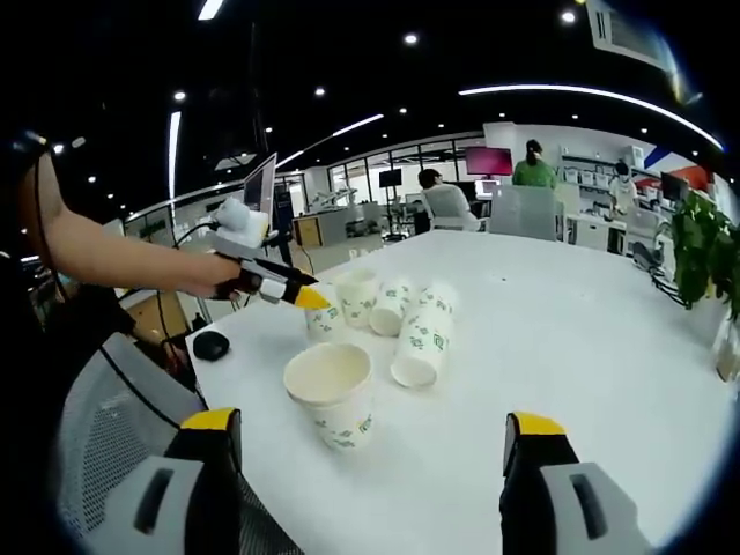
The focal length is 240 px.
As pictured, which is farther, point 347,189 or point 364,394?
point 347,189

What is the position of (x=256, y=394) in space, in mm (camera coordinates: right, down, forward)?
(-155, 130, 282)

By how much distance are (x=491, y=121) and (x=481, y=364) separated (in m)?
5.371

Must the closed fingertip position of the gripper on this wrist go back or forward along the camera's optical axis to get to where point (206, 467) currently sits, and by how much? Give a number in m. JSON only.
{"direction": "back", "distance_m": 0.078}

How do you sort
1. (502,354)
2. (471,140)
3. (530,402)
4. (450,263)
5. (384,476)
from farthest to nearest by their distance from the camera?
(471,140) → (450,263) → (502,354) → (530,402) → (384,476)

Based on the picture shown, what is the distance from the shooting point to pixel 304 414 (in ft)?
0.814

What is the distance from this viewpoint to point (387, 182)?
413.8 centimetres

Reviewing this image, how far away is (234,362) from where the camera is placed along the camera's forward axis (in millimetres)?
357

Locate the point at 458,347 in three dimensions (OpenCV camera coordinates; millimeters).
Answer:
(123, 71, 327)

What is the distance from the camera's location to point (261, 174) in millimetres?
677

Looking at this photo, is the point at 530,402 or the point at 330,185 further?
the point at 330,185

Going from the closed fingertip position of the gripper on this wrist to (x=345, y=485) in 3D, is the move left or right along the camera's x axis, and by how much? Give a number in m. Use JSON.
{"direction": "left", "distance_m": 0.034}

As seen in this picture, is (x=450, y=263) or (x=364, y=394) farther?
(x=450, y=263)

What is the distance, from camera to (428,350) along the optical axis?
249 millimetres

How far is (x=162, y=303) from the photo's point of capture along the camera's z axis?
1300 mm

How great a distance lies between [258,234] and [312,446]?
263 millimetres

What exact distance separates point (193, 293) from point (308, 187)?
5.552 meters

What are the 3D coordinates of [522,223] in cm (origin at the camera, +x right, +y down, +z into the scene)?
(94.8, -46.7, 128.0)

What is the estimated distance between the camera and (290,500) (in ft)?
0.487

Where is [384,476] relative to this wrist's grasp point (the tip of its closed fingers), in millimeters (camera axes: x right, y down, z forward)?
(0, 100, 42)

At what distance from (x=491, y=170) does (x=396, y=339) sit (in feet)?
9.499

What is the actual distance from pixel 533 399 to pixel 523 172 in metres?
2.371

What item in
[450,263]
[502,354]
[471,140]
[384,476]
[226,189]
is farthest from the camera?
[226,189]

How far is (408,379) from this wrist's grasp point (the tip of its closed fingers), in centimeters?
14.4

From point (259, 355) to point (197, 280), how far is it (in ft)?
0.560

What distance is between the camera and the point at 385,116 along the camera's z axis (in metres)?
3.414

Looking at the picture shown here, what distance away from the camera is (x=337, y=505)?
0.145m
